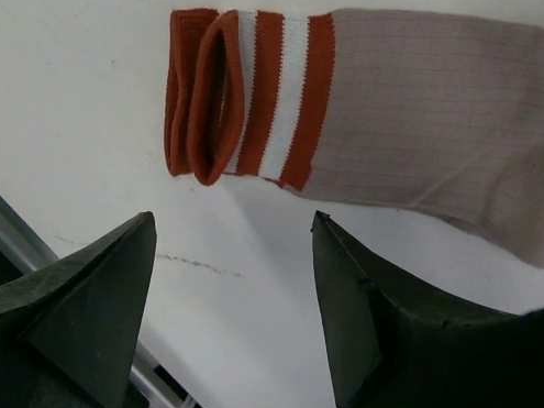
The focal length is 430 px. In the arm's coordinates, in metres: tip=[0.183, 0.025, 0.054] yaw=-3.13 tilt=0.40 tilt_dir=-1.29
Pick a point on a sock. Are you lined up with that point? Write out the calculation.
Sock: at (452, 118)
Going straight down, the gripper lands at: (246, 170)
Gap right in the image ≈ 0.079 m
Gap up in the image ≈ 0.025 m
Image right, in the arm's axes = (cos(yaw), sin(yaw)) = (cos(-3.13), sin(-3.13)) = (-1.000, -0.012)
Image up, in the arm's axes = (-sin(yaw), cos(yaw)) = (0.012, -1.000)
Move = gap right × image right + gap up × image up = 0.079 × (-1.000, -0.012) + 0.025 × (0.012, -1.000) = (-0.079, -0.026) m
New position = tip + move = (0.183, 0.025) + (-0.079, -0.026) = (0.104, -0.001) m
Distance to move = √((-0.079)² + (-0.026)²) = 0.083 m
Lined up (within 0.02 m)? 0.083 ≥ 0.02, so no
